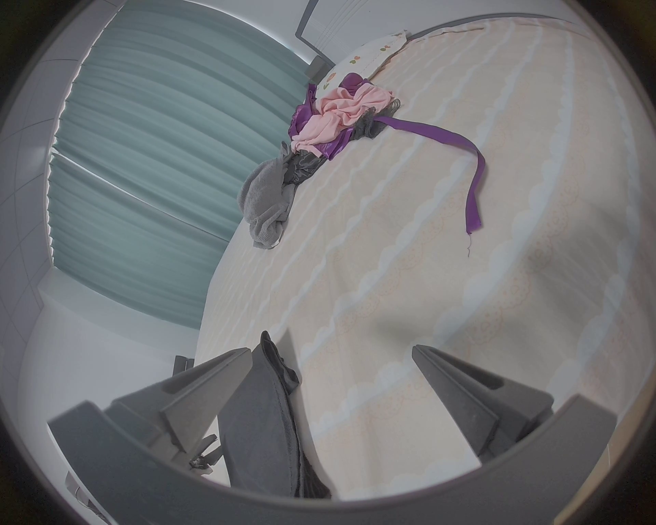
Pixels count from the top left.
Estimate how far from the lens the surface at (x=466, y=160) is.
122 mm
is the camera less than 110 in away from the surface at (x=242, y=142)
Yes
